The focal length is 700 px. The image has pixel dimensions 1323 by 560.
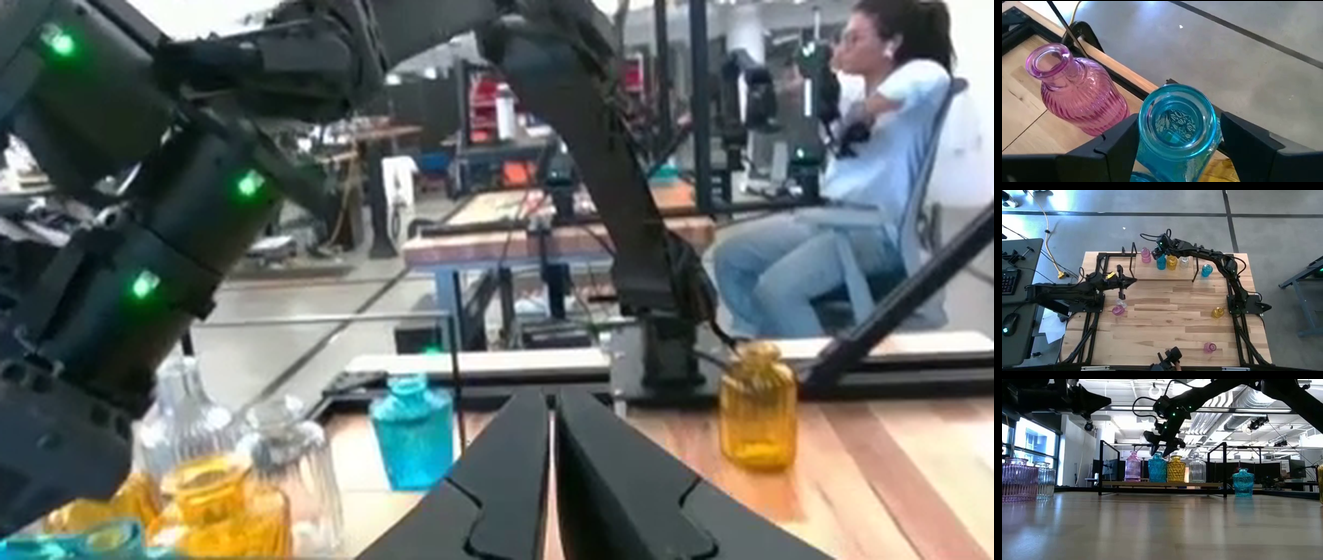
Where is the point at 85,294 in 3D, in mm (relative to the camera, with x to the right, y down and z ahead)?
(-160, 6, 270)

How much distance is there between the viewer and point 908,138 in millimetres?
1844

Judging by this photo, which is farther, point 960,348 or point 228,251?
point 960,348

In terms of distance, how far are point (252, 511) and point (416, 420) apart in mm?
217

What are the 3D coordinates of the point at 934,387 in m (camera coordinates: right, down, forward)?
(0.417, 0.102, 0.663)

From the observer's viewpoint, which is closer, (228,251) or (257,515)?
(228,251)

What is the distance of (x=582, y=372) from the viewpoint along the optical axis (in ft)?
2.53

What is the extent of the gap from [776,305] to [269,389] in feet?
7.19

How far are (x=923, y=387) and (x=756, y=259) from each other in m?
1.57

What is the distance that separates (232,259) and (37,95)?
0.09 metres

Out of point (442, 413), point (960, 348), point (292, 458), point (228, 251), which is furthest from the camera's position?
point (960, 348)

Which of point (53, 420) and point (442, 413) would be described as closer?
point (53, 420)

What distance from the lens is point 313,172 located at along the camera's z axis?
32.3cm

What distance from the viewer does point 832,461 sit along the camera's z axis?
0.57m

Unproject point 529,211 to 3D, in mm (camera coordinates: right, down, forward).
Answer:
(93, -195, 2031)

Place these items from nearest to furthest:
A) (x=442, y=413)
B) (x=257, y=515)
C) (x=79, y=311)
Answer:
(x=79, y=311) < (x=257, y=515) < (x=442, y=413)

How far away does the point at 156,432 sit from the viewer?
16.96 inches

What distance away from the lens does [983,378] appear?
655 mm

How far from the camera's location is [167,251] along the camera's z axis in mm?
280

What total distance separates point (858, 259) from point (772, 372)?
1699 millimetres

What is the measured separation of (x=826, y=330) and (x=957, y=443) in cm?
168.6

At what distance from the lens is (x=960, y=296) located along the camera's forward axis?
3311 mm

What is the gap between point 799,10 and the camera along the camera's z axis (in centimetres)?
454.6
